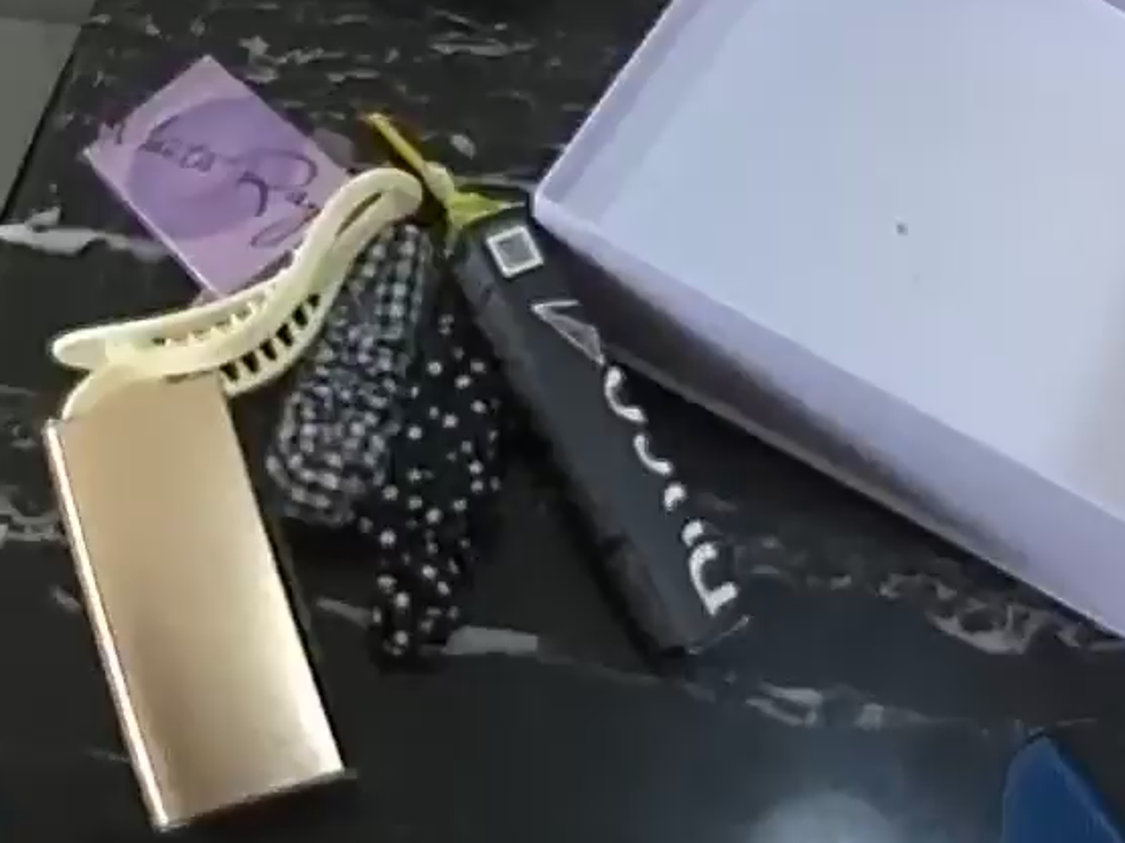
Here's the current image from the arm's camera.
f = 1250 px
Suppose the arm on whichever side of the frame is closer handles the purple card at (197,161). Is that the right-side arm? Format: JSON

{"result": "no"}

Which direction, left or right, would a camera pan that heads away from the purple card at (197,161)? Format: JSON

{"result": "right"}

